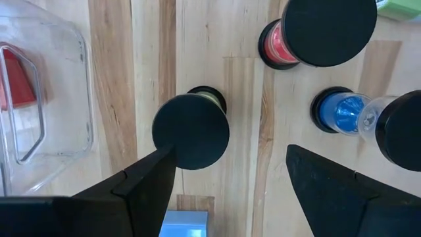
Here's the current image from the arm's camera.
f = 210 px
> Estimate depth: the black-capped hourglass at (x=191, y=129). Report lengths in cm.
12.6 cm
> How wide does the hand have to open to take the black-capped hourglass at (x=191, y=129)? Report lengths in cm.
4.6 cm
